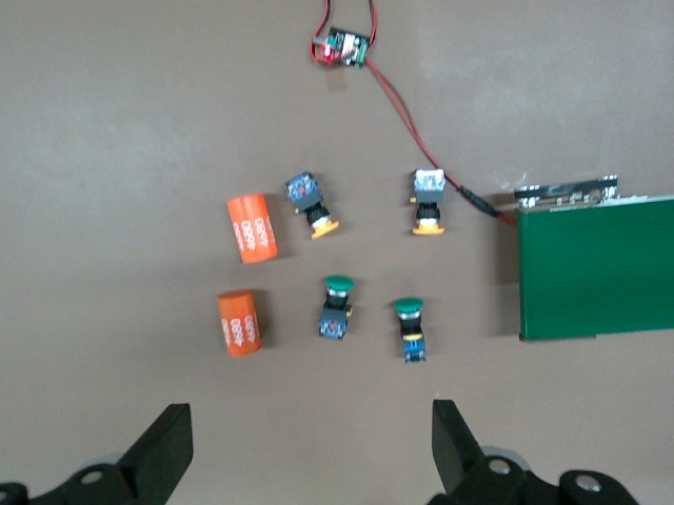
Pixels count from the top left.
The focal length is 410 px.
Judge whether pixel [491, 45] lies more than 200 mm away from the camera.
Yes

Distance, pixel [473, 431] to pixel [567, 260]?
283 mm

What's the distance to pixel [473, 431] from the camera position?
577 mm

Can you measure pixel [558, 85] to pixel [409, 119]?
179 mm

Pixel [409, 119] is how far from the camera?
500 mm

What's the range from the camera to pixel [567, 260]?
452 mm

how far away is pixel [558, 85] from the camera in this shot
480 mm

